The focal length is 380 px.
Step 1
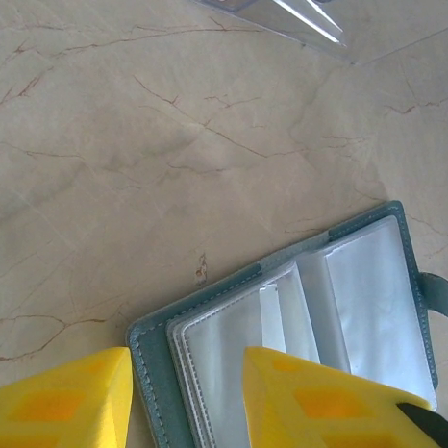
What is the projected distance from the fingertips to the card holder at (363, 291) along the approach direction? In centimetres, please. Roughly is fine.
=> 7 cm.
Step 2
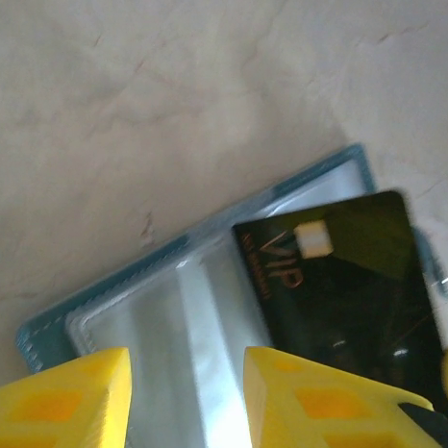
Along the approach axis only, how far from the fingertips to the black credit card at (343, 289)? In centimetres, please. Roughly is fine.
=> 3 cm.
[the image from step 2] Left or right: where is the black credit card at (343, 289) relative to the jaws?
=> Right.
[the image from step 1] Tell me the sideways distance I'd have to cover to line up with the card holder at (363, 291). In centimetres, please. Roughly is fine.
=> 8 cm right.
